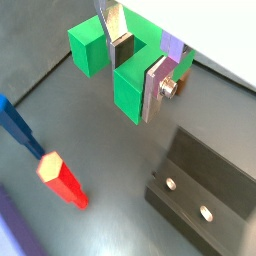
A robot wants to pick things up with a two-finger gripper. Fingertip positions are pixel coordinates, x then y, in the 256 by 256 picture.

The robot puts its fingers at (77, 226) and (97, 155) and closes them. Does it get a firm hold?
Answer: No

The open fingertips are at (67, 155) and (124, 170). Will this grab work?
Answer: No

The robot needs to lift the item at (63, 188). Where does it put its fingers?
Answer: [[47, 203], [77, 160]]

